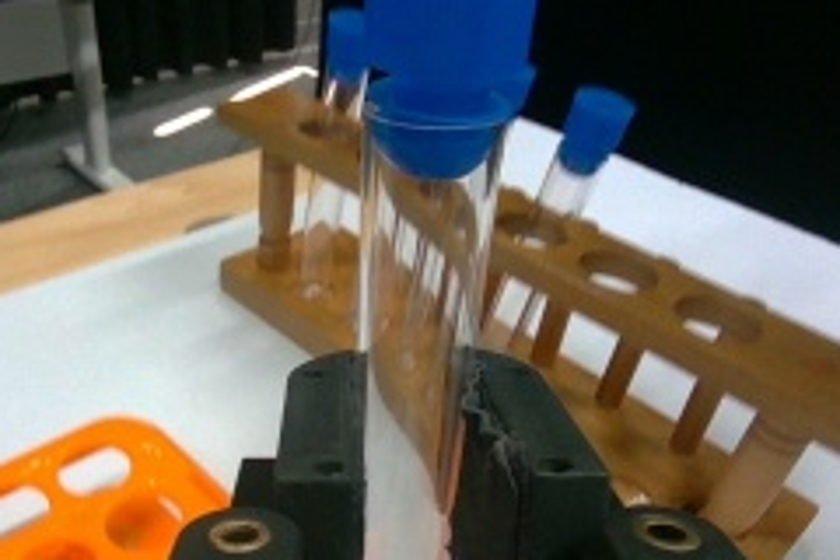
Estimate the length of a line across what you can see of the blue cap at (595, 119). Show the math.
Real size ≈ 2.2 cm
Endpoints: (570, 170), (609, 92)
Size in pixels = √((609 - 570)² + (170 - 92)²) = 87 px
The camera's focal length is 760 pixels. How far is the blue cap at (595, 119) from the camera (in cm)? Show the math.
Distance from the camera = focal length · real size / size in pixels = 760 · 2.2 / 87 = 19.2 cm
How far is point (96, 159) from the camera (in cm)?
172.8
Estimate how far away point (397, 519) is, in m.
0.087
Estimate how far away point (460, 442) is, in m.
0.083
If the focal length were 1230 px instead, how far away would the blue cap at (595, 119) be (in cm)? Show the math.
Distance from the camera = focal length · real size / size in pixels = 1230 · 2.2 / 87 = 31.1 cm
